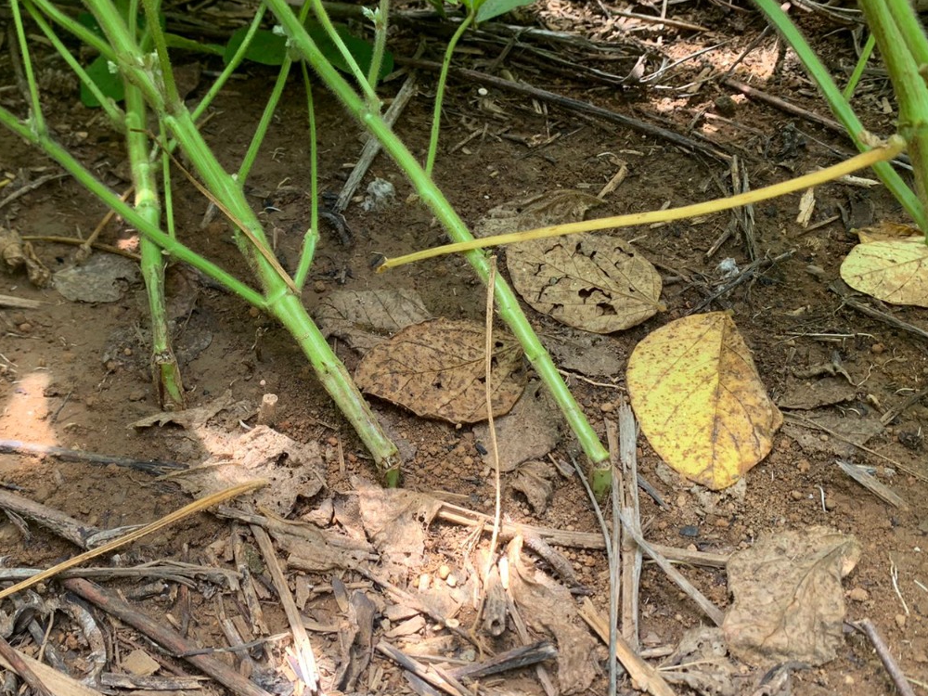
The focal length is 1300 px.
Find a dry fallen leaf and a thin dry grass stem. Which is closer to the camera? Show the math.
Dry fallen leaf: pixel (702, 399), depth: about 54.6 cm
Thin dry grass stem: pixel (62, 566), depth: about 49.1 cm
Comparison: 49.1 < 54.6
Closer to the camera: thin dry grass stem
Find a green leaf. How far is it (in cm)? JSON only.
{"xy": [278, 48], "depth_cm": 70.9}
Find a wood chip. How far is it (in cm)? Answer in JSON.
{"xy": [67, 689], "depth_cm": 47.1}
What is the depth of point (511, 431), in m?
0.55
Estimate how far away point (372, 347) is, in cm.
58.3
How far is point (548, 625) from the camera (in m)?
0.49
